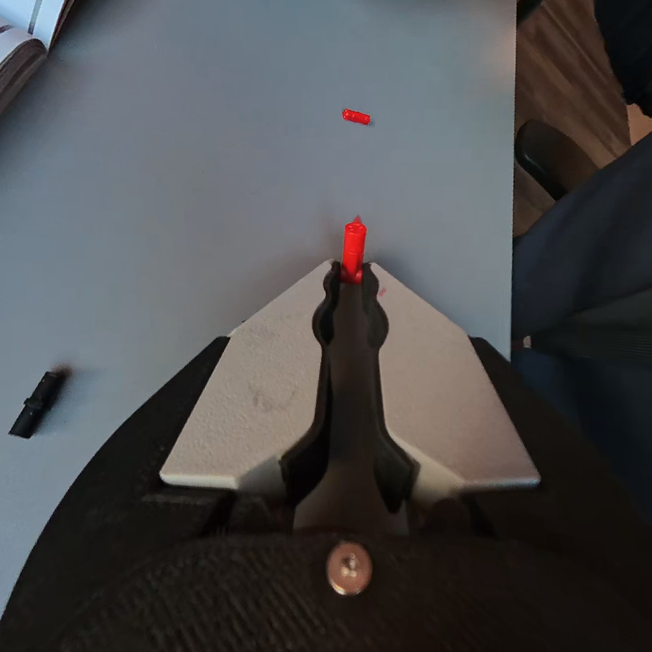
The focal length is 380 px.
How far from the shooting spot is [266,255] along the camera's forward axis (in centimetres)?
14.8

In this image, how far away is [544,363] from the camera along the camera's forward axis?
24.3 centimetres

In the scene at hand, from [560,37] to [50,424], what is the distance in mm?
3494

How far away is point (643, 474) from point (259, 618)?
229mm

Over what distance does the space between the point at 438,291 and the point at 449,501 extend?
14.5 centimetres

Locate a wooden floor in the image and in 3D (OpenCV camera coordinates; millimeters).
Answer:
(558,52), at (1547, -1827, 2317)

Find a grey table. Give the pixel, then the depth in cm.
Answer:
[242,92], 15.8 cm

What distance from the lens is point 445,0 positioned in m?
0.27

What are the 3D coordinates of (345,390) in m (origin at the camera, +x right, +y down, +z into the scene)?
(0.008, 0.025, 0.154)

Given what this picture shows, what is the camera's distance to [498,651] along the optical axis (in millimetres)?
44

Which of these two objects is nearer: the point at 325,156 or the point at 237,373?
the point at 237,373

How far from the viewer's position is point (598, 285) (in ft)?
0.76

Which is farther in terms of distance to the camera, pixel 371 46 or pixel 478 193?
pixel 478 193

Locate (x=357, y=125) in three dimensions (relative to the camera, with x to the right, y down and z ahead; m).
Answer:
(0.016, -0.103, 0.189)

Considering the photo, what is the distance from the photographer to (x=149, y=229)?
0.13 meters

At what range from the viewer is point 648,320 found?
196 millimetres

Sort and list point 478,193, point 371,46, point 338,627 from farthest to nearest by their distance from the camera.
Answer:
point 478,193 → point 371,46 → point 338,627

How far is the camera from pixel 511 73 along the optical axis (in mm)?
296

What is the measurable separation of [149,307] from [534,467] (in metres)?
0.11
